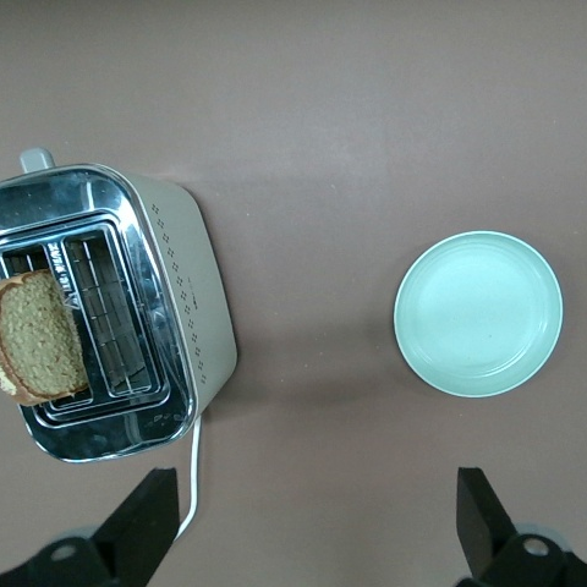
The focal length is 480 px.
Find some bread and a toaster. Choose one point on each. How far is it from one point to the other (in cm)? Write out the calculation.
Bread: at (22, 323), depth ≈ 37.0 cm
Toaster: at (122, 243), depth ≈ 38.2 cm
Offset across the image ≈ 9.8 cm
Depth offset = 38.2 − 37.0 = 1.2 cm
Distance = √(offset across the image² + depth offset²) = √(9.8² + 1.2²) = 9.9 cm
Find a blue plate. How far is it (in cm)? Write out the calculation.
Position in the image: (479, 299)
Edge pixels: (394, 314), (561, 314)
Size in the image = 561 − 394 = 167 px
Real size ≈ 19.8 cm
Distance from the camera = focal length × real size ÷ size in the image = 480 × 19.8 ÷ 167 = 56.9 cm
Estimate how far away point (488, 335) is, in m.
0.574
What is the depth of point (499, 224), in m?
0.560
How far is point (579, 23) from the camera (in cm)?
52.3
